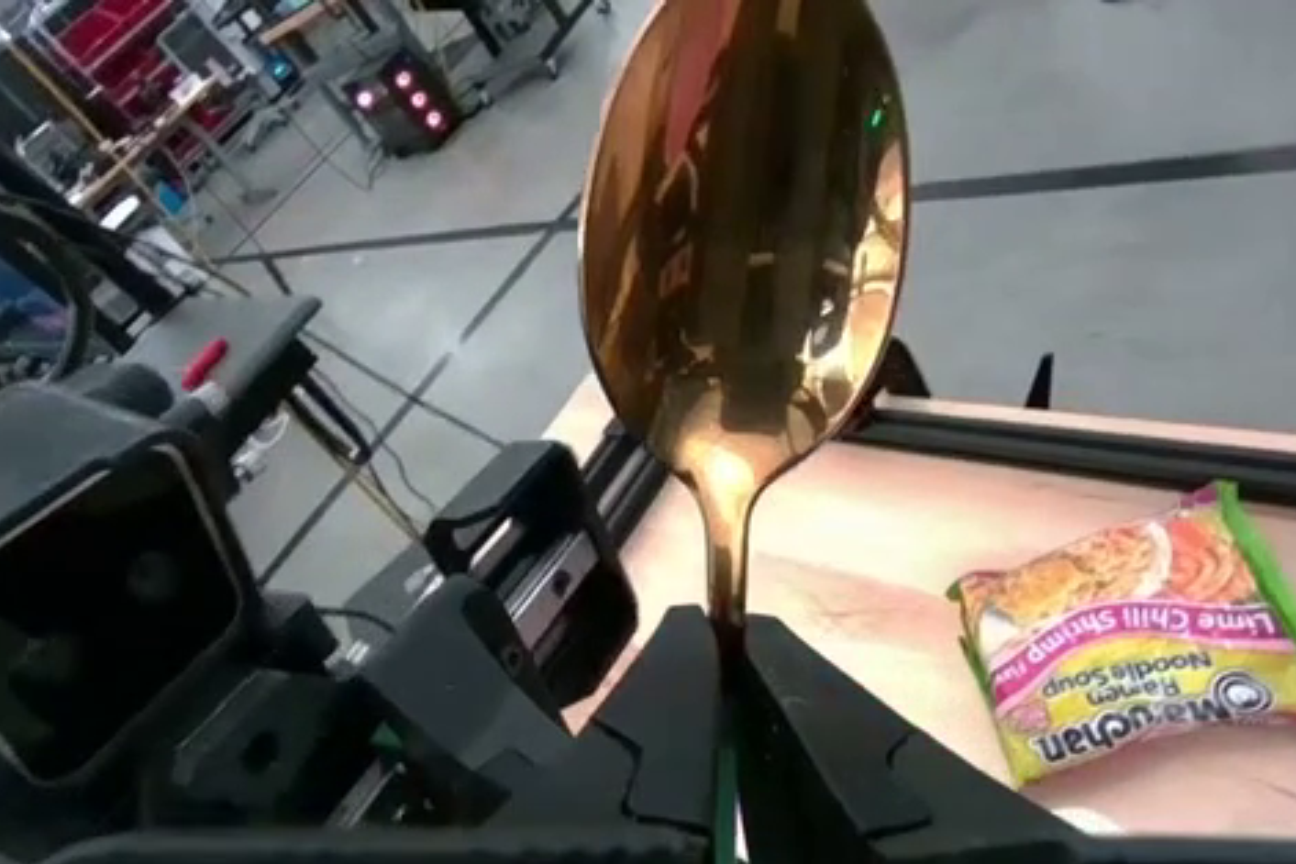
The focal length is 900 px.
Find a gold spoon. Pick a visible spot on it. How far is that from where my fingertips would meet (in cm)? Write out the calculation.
Where the fingertips would meet: pixel (731, 651), depth ~ 10.9 cm
Gold spoon: pixel (744, 224), depth ~ 10.2 cm
Ahead = object depth - fingertip depth = 10.2 - 10.9 = -0.7 cm
Right of the fingertips ~ 0.1 cm
Down from the fingertips ~ -5.0 cm
Straight-line distance = sqrt(ahead**2 + right**2 + down**2) = sqrt((-0.7)**2 + 0.1**2 + (-5.0)**2) = 5.0 cm
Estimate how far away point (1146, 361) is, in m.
1.609
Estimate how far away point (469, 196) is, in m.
4.058
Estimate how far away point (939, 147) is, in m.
2.393
